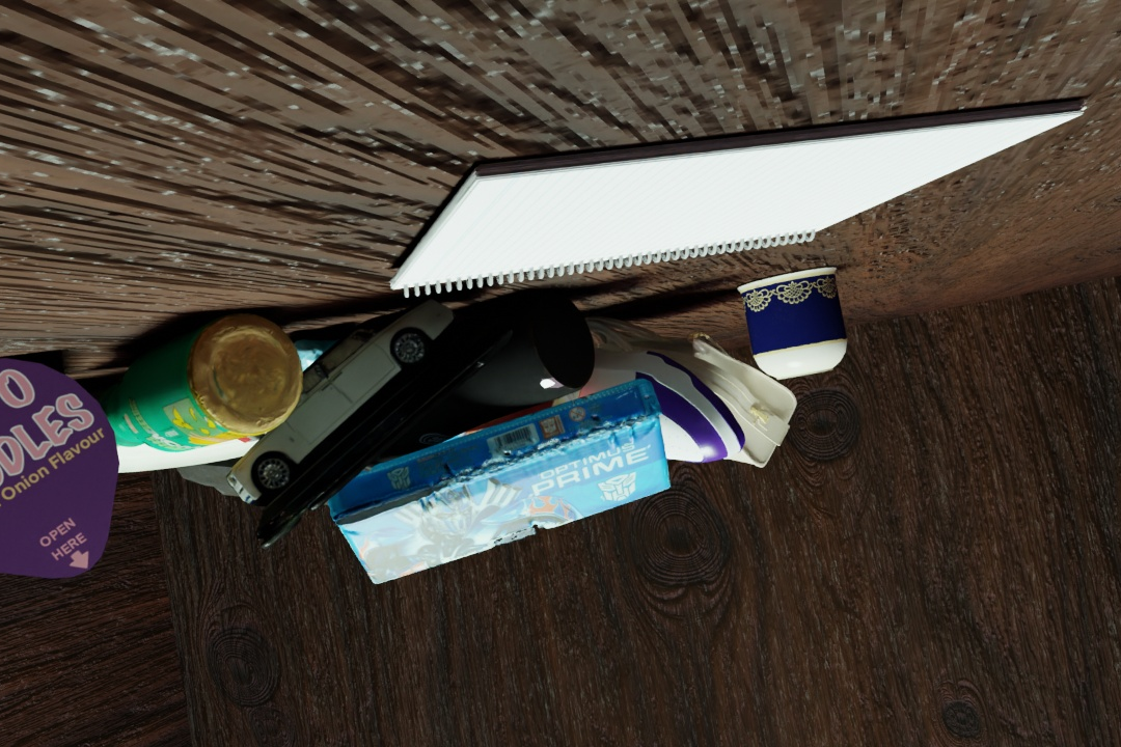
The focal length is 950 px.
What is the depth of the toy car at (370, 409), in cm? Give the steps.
Opposite edges: (257, 536), (500, 313)
Actual size across the view ≈ 20.3 cm
Size in pixels = √((500 - 257)² + (536 - 313)²) = 330 px
Distance = focal length × actual size / size in pixels = 950 × 20.3 / 330 = 58.4 cm
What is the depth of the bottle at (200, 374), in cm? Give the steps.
Opposite edges: (111, 425), (298, 356)
Actual size across the view ≈ 12.4 cm
Size in pixels = √((298 - 111)² + (425 - 356)²) = 199 px
Distance = focal length × actual size / size in pixels = 950 × 12.4 / 199 = 59.2 cm
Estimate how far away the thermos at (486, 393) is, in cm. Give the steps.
Opposite edges: (383, 453), (592, 374)
Actual size across the view ≈ 17.0 cm
Size in pixels = √((592 - 383)² + (453 - 374)²) = 223 px
Distance = focal length × actual size / size in pixels = 950 × 17.0 / 223 = 72.4 cm
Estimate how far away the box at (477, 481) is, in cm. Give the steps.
Opposite edges: (343, 537), (661, 431)
Actual size across the view ≈ 24.6 cm
Size in pixels = √((661 - 343)² + (537 - 431)²) = 335 px
Distance = focal length × actual size / size in pixels = 950 × 24.6 / 335 = 69.8 cm
